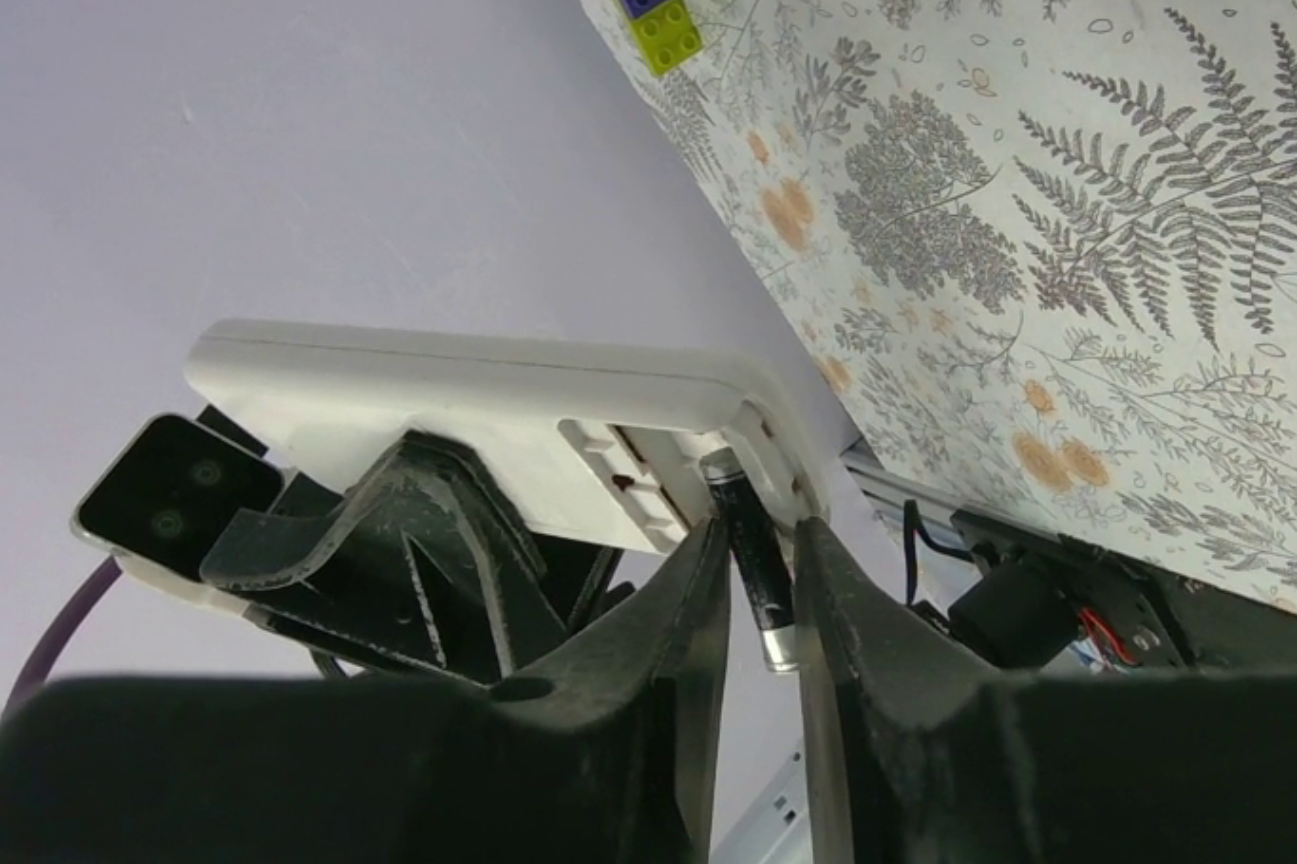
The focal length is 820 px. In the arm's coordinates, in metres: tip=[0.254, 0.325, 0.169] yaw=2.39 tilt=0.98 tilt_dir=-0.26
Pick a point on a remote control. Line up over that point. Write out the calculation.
Remote control: pixel (487, 409)
Going straight down, the gripper lands at: (770, 527)
Offset right in the image: about -0.043 m
Offset up in the image: about 0.017 m
Image right, in the arm's axes = (cos(yaw), sin(yaw)) = (cos(2.39), sin(2.39)) = (-0.731, 0.683)
Image up, in the arm's axes = (-sin(yaw), cos(yaw)) = (-0.683, -0.731)
Move = offset right * image right + offset up * image up = -0.043 * (-0.731, 0.683) + 0.017 * (-0.683, -0.731) = (0.020, -0.042) m
New position = tip + move = (0.254, 0.325) + (0.020, -0.042) = (0.274, 0.283) m
Length of the move = sqrt(0.020^2 + (-0.042)^2) = 0.047 m
Lined up before moving (within 0.02 m)? 0.047 >= 0.02, so no
